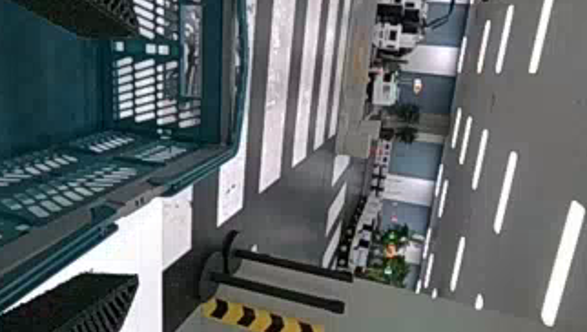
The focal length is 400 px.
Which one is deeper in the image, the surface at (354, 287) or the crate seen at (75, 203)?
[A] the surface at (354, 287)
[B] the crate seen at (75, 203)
A
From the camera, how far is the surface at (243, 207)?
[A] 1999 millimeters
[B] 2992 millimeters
B
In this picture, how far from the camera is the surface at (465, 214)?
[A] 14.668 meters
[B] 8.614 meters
B
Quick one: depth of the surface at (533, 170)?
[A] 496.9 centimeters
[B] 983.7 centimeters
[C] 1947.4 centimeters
A
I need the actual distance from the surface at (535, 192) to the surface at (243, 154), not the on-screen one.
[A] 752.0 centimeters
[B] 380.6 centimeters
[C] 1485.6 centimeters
B
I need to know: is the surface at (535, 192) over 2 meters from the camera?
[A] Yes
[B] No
A
